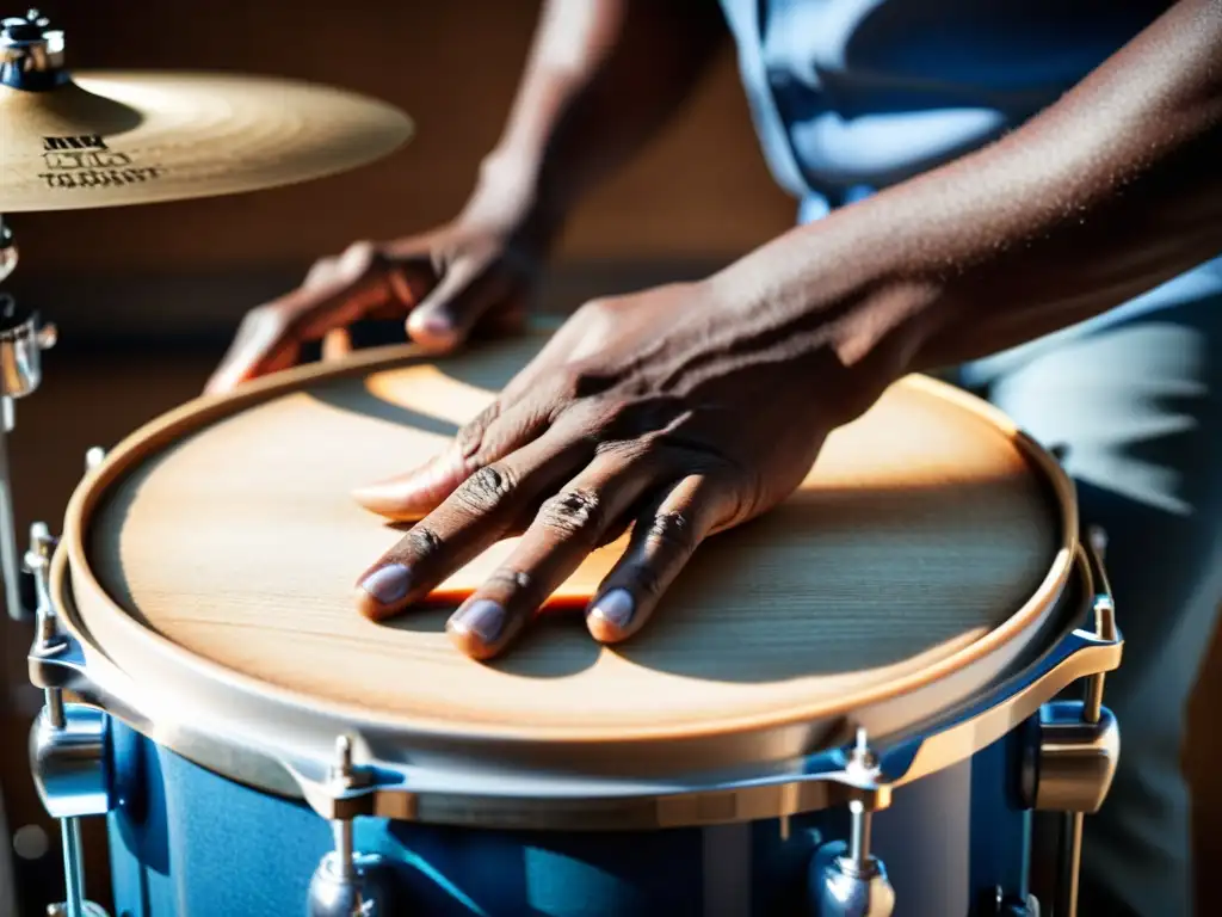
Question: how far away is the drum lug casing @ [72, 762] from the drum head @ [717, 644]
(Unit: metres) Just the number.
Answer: 0.21

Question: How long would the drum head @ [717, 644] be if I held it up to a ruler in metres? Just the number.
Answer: 0.33

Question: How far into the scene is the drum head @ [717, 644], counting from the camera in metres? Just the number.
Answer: 0.69

